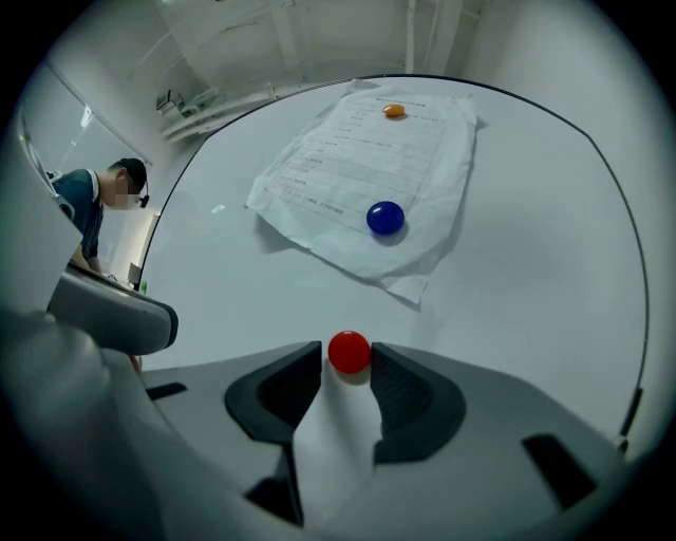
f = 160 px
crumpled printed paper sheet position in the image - <354, 159>
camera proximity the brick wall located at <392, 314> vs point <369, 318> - Brick wall not found.
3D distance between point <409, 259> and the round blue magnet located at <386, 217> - 0.04 meters.
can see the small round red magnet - Yes.
